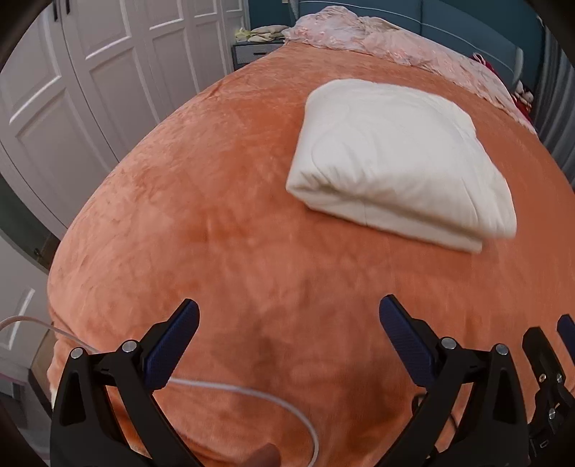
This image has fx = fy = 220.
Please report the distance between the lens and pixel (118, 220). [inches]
9.6 inches
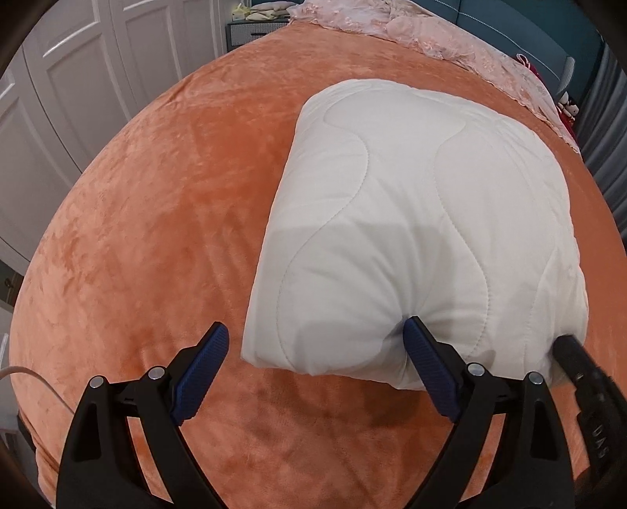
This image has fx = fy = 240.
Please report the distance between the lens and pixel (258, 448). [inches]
5.0 inches
